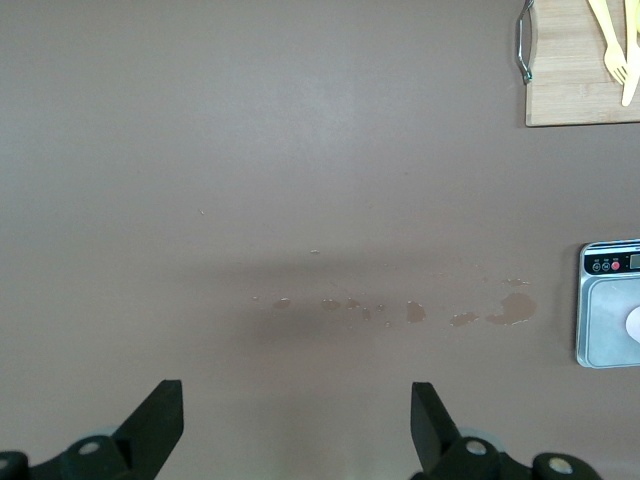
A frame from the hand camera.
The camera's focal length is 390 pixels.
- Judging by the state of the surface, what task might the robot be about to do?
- Wiping up spilled liquid
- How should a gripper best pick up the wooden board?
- By its metal handle, keeping it level
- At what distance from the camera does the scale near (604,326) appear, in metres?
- about 0.586 m
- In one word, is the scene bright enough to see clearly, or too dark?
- Bright
